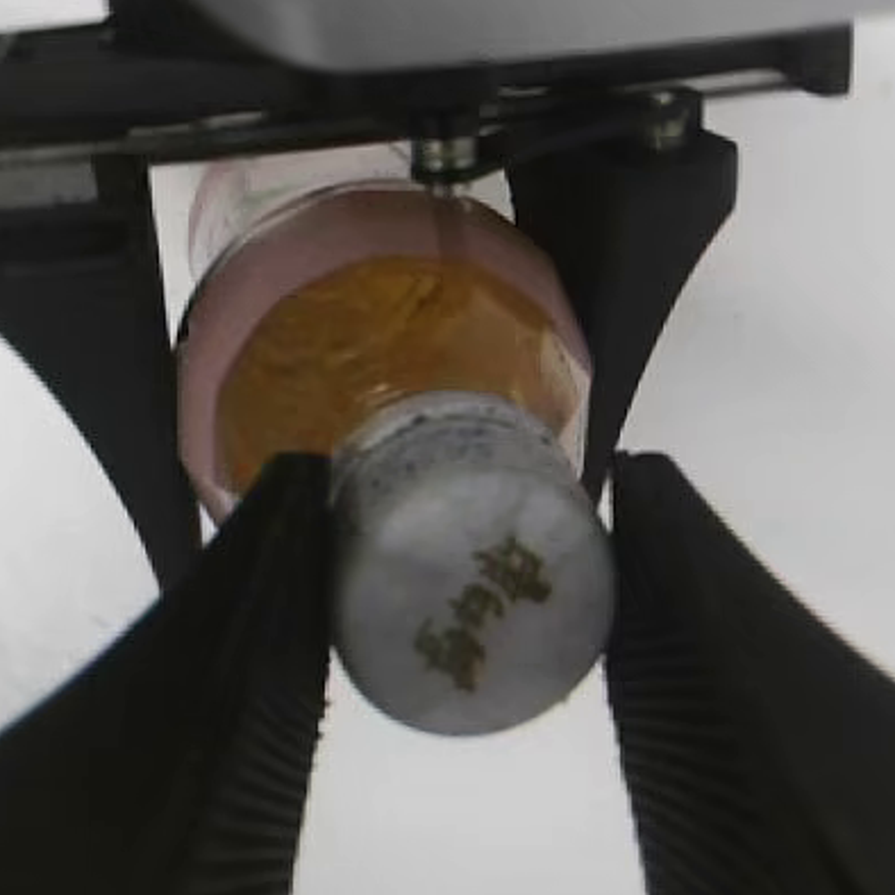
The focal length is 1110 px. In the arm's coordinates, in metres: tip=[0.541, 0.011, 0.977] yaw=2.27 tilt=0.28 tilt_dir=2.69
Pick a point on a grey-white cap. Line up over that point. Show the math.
Grey-white cap: pixel (469, 591)
Going straight down, the gripper lands at: (474, 544)
Gap right in the picture ≈ -0.005 m
Gap up in the picture ≈ 0.006 m, after correcting for the viewing angle (in raw pixels, the point is below the landing spot)
Picture right, in the arm's axes = (cos(yaw), sin(yaw)) = (cos(2.27), sin(2.27)) = (-0.644, 0.765)
Picture up, in the arm's axes = (-sin(yaw), cos(yaw)) = (-0.765, -0.644)
Move = gap right × picture right + gap up × picture up = -0.005 × (-0.644, 0.765) + 0.006 × (-0.765, -0.644) = (-0.001, -0.008) m
New position = tip + move = (0.541, 0.011) + (-0.001, -0.008) = (0.540, 0.003) m
Distance to move = √((-0.001)² + (-0.008)²) = 0.008 m
Lined up to begin with (within 0.02 m)? 0.008 < 0.02, so yes
